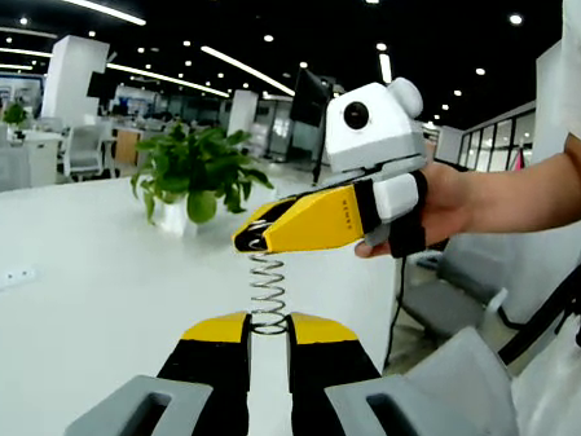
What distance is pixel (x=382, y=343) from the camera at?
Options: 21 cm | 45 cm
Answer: 45 cm
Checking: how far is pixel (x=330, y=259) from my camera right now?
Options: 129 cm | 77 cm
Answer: 77 cm
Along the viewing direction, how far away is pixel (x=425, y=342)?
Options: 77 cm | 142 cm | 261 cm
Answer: 142 cm
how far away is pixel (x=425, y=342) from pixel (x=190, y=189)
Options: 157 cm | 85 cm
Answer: 157 cm
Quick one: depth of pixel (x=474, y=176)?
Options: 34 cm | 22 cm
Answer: 22 cm
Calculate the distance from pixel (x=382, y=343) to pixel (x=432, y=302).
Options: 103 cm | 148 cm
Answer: 103 cm
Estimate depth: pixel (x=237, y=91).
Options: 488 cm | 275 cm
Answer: 488 cm
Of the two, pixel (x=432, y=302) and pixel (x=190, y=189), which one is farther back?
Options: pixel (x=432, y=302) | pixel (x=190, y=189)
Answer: pixel (x=432, y=302)
